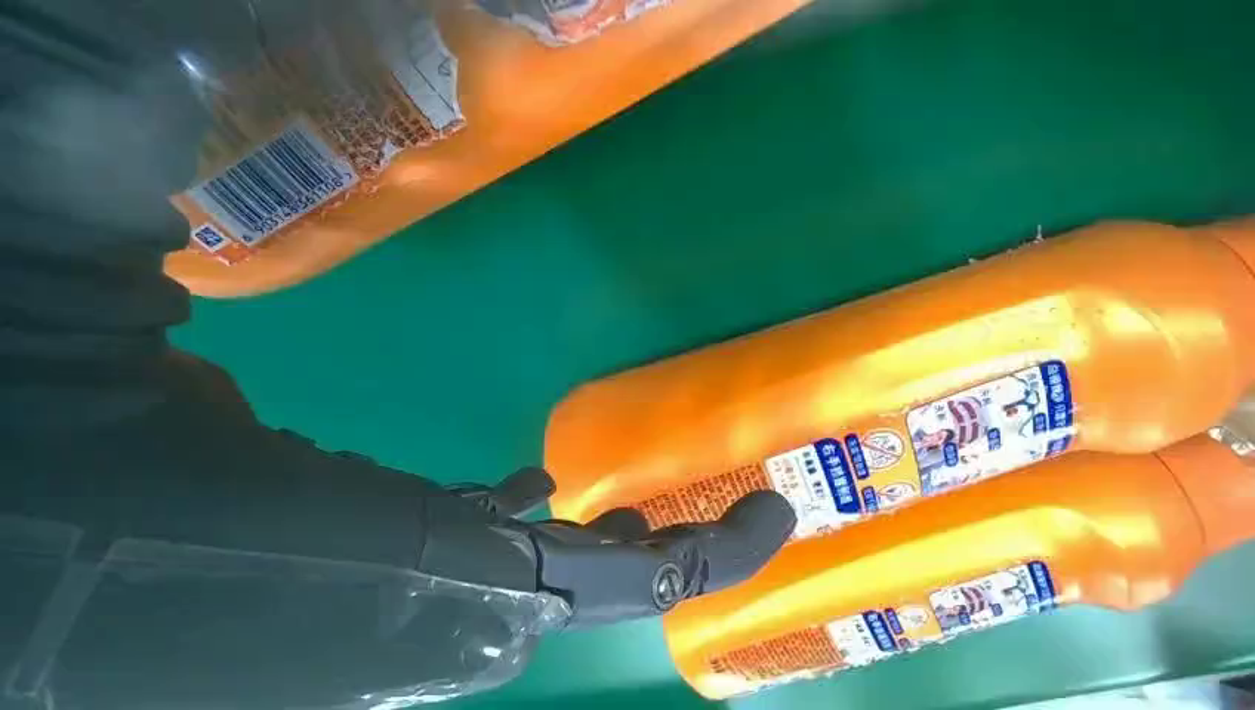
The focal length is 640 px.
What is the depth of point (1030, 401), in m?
0.200
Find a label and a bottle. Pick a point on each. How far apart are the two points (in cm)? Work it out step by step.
Label: at (1008, 595), depth: about 27.8 cm
Bottle: at (1039, 540), depth: about 26.8 cm
Gap in the image plane: about 2.8 cm
Depth gap = 27.8 - 26.8 = 1.0 cm
Straight-line distance = sqrt(gap in the image plane^2 + depth gap^2) = sqrt(2.8^2 + 1.0^2) = 3.0 cm
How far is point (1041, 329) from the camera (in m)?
0.194
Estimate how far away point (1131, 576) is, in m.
0.266
